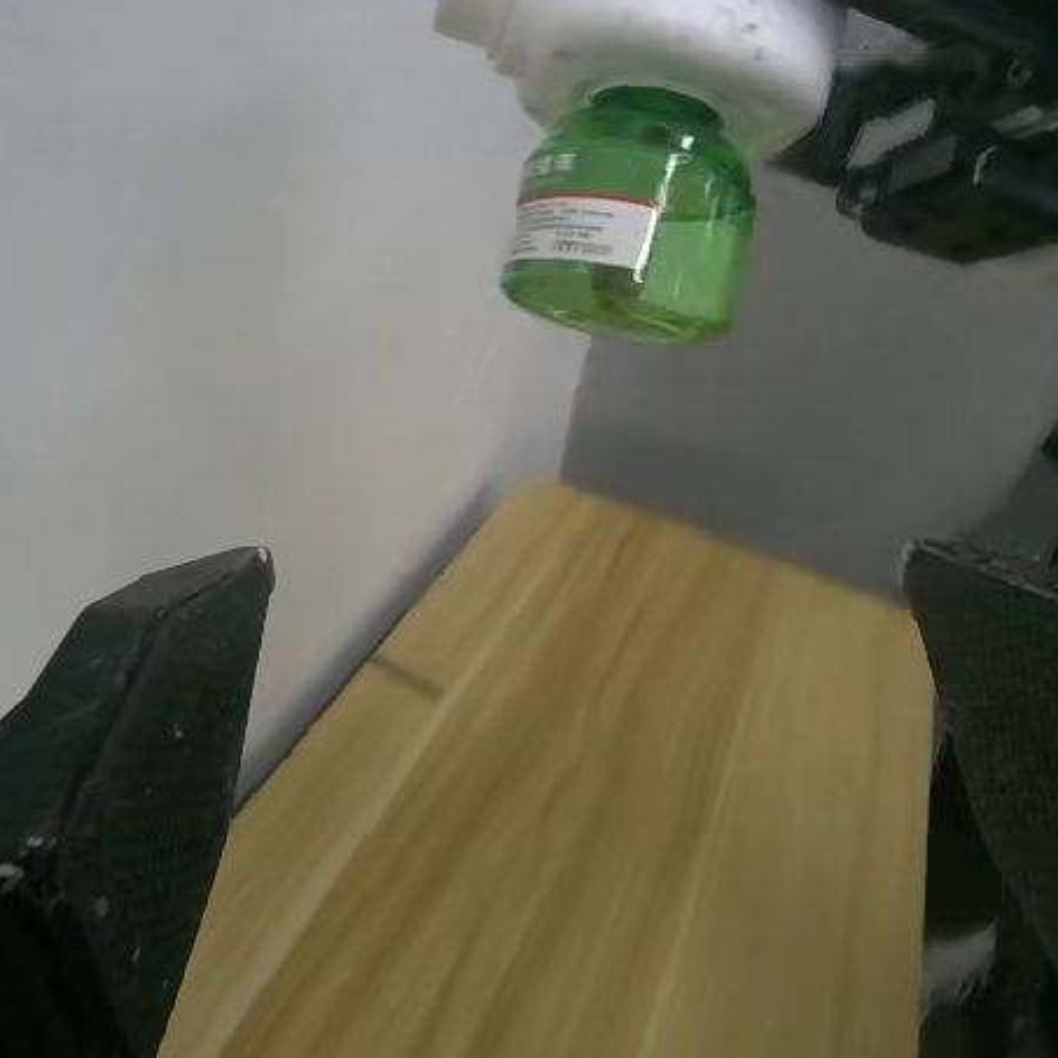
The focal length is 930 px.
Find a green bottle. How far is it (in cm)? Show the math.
Location: (638, 204)
Edge pixels: (610, 333), (660, 90)
Apparent span = √((660 - 610)² + (333 - 90)²) = 248 px
Physical span ≈ 3.7 cm
Distance = focal length × physical span / apparent span = 930 × 3.7 / 248 = 13.9 cm
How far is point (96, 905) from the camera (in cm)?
6.3
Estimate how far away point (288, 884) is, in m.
0.363
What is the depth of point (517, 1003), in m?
0.339
